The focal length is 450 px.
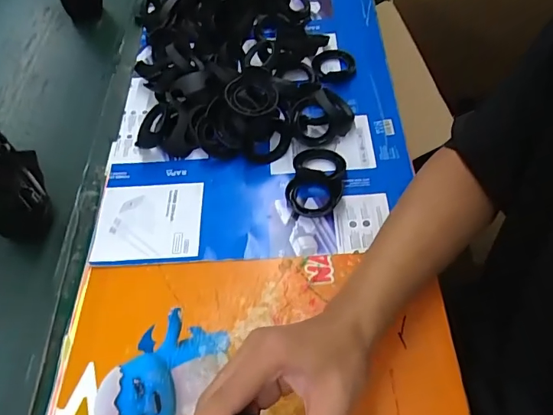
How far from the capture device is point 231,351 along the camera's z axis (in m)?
0.44

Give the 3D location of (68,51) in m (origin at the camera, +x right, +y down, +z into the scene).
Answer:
(-0.365, -0.274, 0.800)

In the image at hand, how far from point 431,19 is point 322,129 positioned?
1.608 feet

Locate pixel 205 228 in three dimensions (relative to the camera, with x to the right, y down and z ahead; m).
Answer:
(-0.081, 0.024, 0.518)

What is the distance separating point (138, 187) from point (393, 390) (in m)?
0.36

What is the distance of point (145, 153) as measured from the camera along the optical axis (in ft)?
1.89

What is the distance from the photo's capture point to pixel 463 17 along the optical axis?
911mm

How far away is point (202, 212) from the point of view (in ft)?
1.74

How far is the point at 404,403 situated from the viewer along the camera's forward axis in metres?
0.40

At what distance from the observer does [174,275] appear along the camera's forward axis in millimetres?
487

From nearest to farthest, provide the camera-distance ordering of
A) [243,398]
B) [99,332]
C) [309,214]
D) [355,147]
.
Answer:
1. [243,398]
2. [99,332]
3. [309,214]
4. [355,147]

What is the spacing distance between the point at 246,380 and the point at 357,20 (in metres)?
0.59

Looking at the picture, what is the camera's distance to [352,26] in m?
0.70

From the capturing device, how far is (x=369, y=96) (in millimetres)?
612

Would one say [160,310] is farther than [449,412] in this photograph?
Yes

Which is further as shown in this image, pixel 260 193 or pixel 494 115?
pixel 260 193

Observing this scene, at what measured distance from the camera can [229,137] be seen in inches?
21.90

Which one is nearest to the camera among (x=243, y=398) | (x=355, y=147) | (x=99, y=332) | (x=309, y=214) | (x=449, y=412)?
(x=243, y=398)

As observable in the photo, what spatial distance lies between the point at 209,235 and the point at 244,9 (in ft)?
1.18

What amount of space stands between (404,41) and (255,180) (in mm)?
527

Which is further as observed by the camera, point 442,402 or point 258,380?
point 442,402

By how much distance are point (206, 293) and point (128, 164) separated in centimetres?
20.8

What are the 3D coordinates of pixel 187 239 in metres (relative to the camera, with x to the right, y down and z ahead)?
(-0.100, 0.036, 0.512)
